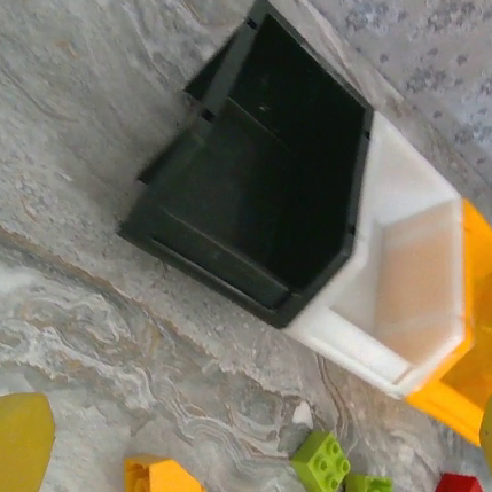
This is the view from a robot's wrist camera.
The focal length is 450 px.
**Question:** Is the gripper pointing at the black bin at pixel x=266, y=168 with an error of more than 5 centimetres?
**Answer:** no

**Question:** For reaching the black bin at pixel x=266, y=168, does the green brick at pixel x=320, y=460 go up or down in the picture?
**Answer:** up

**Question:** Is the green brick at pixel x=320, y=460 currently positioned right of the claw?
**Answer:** yes

